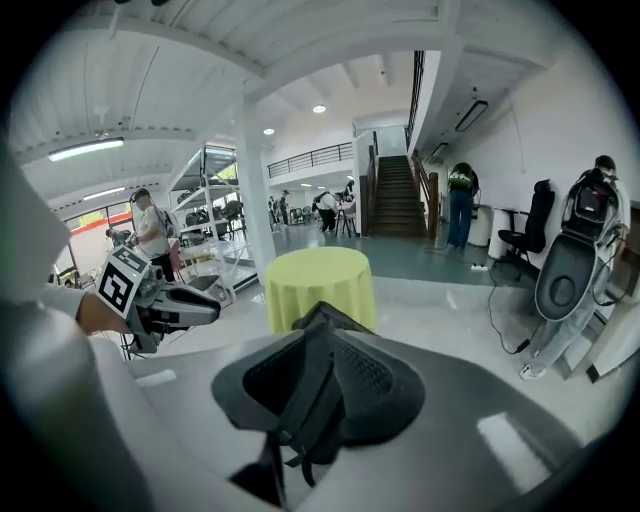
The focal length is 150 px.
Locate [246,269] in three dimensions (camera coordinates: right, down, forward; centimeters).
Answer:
(-125.3, 24.0, 242.6)

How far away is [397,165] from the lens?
4894mm

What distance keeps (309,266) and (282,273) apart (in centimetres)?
15.0

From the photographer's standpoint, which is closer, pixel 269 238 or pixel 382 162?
pixel 269 238

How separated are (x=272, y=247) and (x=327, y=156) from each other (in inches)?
240.18

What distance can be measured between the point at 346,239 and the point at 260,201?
6.376 feet

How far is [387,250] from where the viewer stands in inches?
89.24

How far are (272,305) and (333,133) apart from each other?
24.775ft

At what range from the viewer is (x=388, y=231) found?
10.085 feet

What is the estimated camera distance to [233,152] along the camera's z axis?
1572 mm

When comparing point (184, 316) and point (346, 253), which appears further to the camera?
point (346, 253)

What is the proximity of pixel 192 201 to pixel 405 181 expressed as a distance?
5371mm

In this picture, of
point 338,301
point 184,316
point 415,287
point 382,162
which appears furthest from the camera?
point 382,162

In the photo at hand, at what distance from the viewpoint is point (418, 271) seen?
152.2 cm

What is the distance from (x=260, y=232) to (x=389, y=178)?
4.617 metres

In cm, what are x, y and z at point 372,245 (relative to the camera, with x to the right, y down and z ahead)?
(93.8, -17.9, 259.4)

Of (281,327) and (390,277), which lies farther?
(390,277)

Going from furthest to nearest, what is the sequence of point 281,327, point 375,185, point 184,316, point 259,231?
point 375,185, point 259,231, point 281,327, point 184,316

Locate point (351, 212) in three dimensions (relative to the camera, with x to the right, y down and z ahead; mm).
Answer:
(695, -944, 3193)

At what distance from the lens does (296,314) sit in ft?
2.205

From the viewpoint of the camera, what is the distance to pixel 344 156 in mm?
5936

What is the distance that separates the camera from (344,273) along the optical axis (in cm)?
68.9

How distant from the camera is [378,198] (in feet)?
12.879
